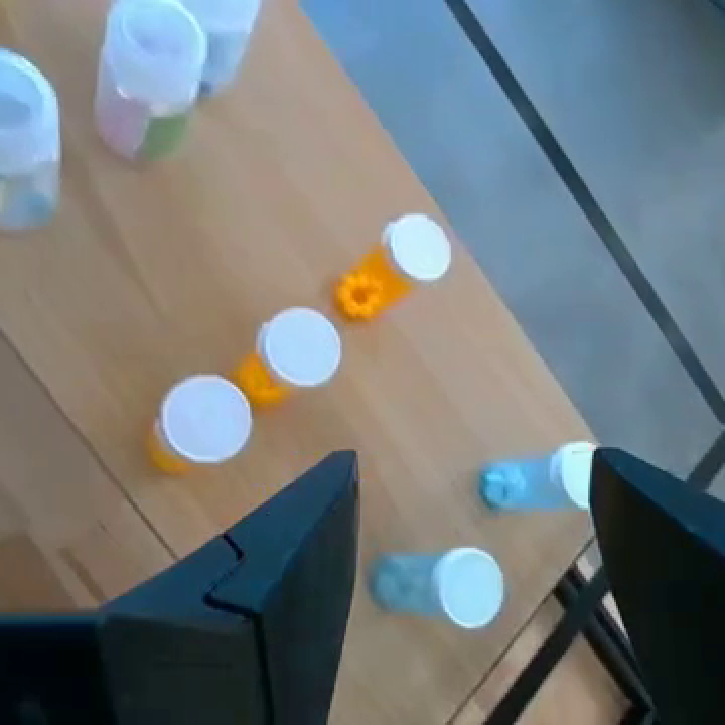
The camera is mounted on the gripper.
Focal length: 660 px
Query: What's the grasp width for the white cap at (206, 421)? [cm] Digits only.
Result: 2.6
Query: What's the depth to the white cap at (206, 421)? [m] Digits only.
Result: 0.192
